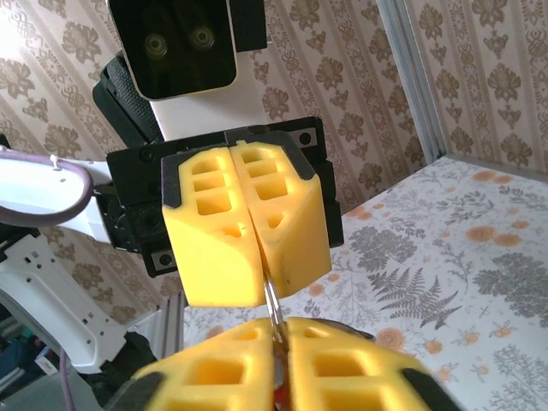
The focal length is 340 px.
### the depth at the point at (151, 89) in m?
0.138 m

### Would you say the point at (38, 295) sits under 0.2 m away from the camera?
no

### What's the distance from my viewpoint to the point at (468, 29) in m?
0.603 m

